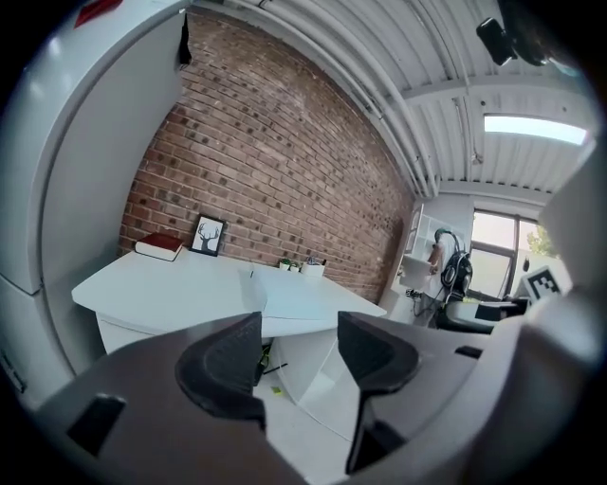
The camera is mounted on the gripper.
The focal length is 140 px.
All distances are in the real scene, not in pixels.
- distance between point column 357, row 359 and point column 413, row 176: 2878 mm
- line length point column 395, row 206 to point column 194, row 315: 2503 mm
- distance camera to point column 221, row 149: 662 mm
